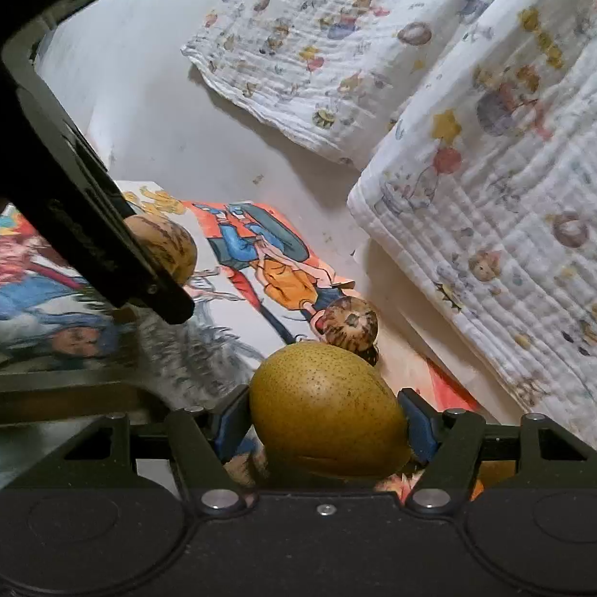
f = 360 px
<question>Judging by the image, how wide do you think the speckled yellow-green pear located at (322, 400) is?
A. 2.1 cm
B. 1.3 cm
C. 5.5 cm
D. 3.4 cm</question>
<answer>C.</answer>
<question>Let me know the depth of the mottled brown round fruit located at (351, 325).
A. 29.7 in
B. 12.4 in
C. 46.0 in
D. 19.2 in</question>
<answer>B.</answer>
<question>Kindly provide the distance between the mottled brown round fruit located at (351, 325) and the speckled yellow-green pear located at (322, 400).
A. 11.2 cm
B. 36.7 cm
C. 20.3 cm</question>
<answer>C.</answer>
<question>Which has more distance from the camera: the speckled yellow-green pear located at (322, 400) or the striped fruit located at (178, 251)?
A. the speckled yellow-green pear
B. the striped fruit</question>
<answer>B.</answer>
